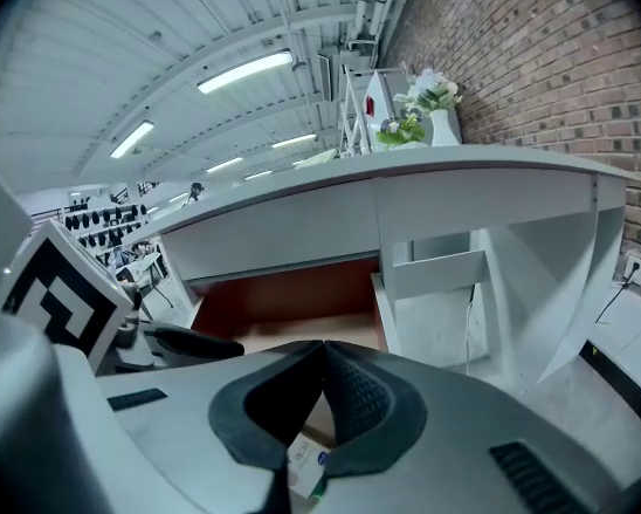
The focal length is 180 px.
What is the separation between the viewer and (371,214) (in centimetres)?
19.2

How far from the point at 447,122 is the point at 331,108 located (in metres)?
4.251

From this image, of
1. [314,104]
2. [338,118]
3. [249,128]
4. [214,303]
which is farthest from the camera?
[338,118]

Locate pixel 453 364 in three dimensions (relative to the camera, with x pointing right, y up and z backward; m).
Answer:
(0.612, -0.501, -0.632)

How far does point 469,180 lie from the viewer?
16.6 cm

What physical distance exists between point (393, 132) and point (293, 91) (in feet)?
11.928

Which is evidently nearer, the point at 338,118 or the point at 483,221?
the point at 483,221

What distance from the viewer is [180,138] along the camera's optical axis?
2.900m

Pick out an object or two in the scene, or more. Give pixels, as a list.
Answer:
- box (305,466)

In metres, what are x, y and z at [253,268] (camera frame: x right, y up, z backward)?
(-0.092, -0.016, -0.233)

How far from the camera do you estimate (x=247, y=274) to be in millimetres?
241

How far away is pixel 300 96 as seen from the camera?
2763 mm

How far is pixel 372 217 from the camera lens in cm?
19.3

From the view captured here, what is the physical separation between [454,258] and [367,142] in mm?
1324

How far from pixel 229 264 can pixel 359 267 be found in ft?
0.588

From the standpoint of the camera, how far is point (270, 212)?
0.197 metres

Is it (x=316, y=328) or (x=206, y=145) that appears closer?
(x=316, y=328)

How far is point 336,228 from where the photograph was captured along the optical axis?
0.201m
